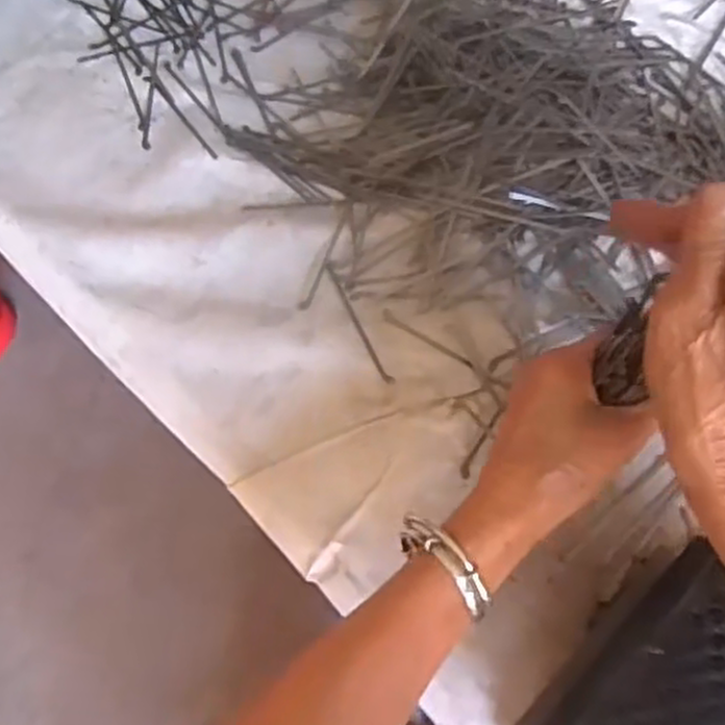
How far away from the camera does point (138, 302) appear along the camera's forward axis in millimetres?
543

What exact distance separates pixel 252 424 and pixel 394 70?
31.7 cm

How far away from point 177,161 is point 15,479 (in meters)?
0.682

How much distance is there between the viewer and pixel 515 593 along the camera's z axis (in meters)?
0.491

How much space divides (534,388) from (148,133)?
37.7 centimetres

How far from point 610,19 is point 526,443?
44.7cm

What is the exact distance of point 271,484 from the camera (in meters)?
0.513

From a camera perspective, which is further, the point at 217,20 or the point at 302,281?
the point at 217,20

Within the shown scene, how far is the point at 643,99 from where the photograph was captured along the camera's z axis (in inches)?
24.92

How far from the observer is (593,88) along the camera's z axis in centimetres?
62.4

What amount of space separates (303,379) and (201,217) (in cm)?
15.5

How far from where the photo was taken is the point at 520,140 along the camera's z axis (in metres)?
0.592

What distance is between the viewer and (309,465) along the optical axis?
51.7 centimetres

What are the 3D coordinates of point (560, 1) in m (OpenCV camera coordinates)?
(0.180, -0.327, 0.675)

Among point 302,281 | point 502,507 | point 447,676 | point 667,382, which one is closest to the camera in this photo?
point 667,382

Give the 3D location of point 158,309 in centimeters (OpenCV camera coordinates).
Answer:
(-14.5, -3.9, 54.3)

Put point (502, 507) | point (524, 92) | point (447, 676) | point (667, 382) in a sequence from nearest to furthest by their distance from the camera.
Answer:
point (667, 382)
point (502, 507)
point (447, 676)
point (524, 92)

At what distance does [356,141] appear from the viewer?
1.993 feet

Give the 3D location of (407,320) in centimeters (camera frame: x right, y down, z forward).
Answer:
(3.1, -3.2, 54.8)

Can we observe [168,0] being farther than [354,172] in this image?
Yes

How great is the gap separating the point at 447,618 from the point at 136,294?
0.989 ft

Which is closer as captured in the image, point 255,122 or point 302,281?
point 302,281

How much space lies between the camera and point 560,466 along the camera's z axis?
16.24 inches
